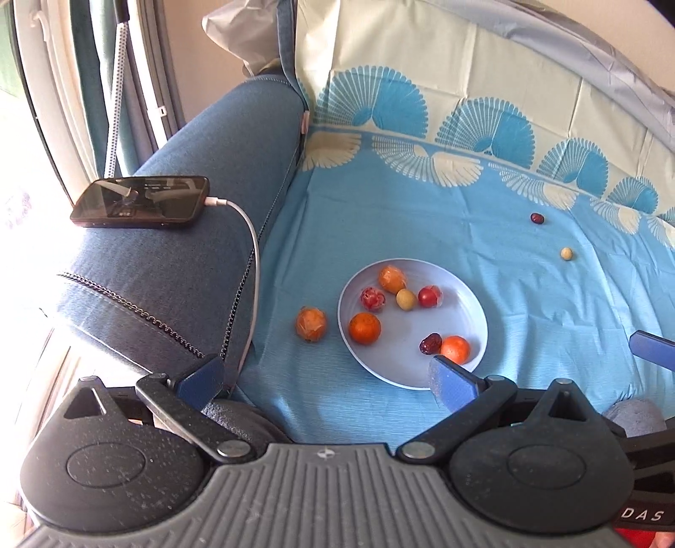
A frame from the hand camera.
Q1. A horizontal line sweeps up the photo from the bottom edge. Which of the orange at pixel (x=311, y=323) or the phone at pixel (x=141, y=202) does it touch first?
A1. The orange

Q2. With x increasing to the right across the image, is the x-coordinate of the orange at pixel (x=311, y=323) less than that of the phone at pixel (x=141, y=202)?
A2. No

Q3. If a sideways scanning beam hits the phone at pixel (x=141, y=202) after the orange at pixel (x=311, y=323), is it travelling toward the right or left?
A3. Left

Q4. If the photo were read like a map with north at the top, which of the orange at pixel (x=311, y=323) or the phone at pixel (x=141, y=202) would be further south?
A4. The orange

